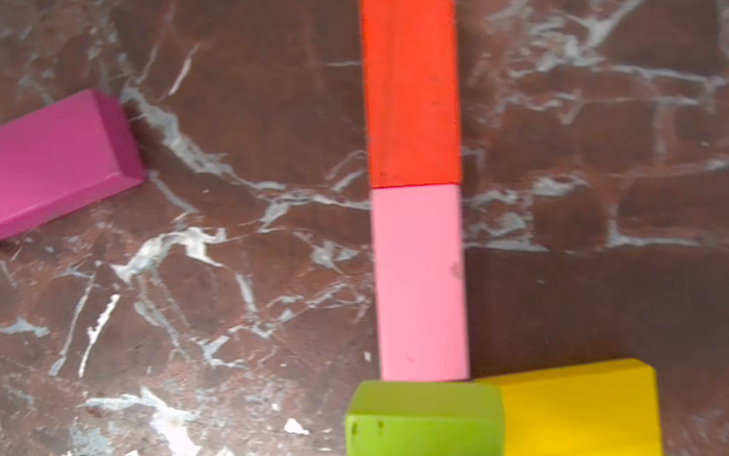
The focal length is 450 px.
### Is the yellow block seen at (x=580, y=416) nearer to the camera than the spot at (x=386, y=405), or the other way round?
the spot at (x=386, y=405)

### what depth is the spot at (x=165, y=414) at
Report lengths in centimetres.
17.1 cm

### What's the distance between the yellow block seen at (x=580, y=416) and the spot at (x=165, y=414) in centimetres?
14.8 cm

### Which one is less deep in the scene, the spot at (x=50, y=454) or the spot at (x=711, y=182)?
the spot at (x=711, y=182)

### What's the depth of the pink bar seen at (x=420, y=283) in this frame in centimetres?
14.6 cm

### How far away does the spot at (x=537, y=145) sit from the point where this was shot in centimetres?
15.7 cm

